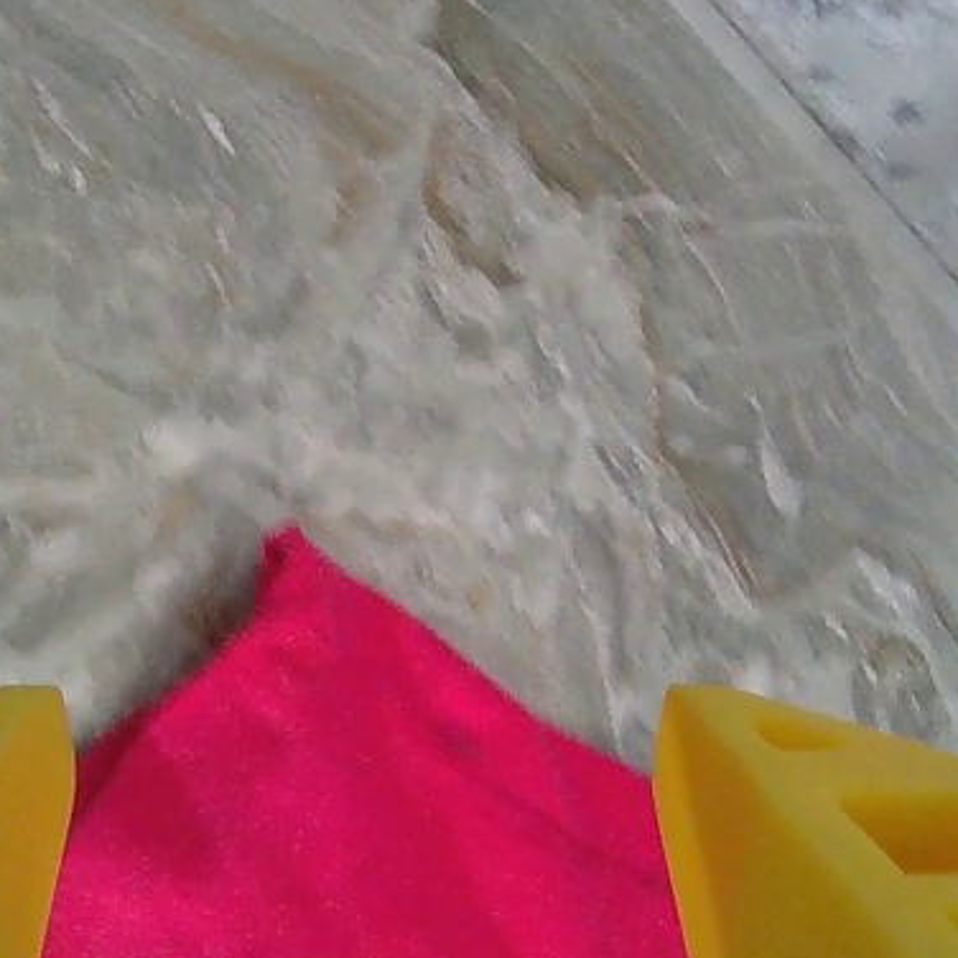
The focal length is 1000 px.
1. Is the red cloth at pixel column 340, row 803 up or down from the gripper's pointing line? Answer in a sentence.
For pointing at the red cloth at pixel column 340, row 803, the required vertical shift in the end effector's frame is down.
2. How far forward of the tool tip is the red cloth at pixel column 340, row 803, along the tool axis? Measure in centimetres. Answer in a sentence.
Measured along the approach axis, the fingertips are short of the red cloth at pixel column 340, row 803 by 11.3 centimetres.
